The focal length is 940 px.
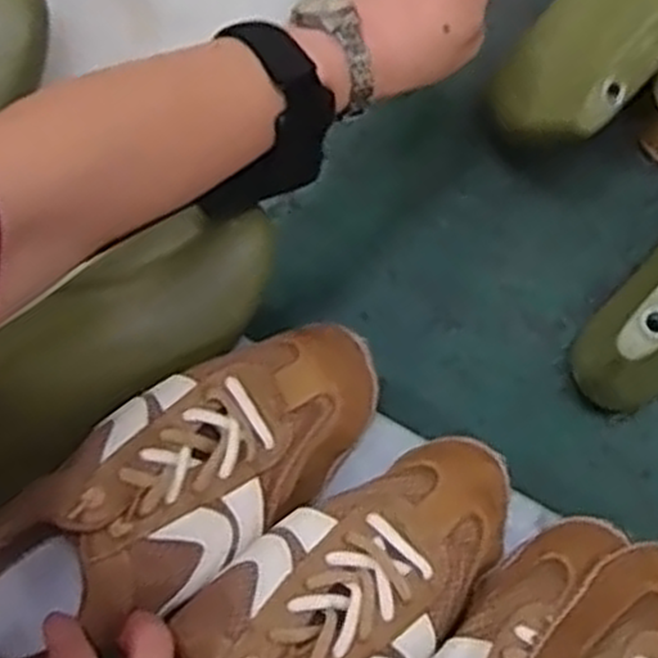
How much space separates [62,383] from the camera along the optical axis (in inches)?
18.20

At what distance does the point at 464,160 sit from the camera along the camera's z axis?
602 mm

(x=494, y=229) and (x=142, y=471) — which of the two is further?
(x=494, y=229)

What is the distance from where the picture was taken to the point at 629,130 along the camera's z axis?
58.8 cm

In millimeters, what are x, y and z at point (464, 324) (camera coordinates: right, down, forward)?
(83, -3, 572)

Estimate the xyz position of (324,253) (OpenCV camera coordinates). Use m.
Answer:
(-0.003, -0.048, 0.594)

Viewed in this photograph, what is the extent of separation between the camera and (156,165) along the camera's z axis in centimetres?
38.5

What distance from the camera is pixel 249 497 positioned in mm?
464

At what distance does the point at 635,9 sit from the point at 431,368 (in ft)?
0.764

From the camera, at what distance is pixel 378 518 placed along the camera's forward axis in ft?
1.478

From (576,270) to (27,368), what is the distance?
327 millimetres

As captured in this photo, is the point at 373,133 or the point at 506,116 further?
the point at 373,133

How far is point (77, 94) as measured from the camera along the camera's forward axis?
37.2 centimetres

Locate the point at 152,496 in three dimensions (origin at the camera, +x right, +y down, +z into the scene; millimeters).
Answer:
(-81, 77, 440)

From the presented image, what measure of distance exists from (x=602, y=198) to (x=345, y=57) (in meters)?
0.228

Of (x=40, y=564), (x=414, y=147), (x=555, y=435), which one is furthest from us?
(x=414, y=147)

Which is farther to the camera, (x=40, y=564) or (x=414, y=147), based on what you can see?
(x=414, y=147)

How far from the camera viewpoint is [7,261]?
35.0cm

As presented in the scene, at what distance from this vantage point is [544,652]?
41.6 cm

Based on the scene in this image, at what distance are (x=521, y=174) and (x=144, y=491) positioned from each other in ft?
1.032

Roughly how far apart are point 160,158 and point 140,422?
0.134 m

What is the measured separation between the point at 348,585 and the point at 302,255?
230 mm

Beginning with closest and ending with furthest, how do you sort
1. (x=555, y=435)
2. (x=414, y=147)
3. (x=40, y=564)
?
(x=40, y=564)
(x=555, y=435)
(x=414, y=147)
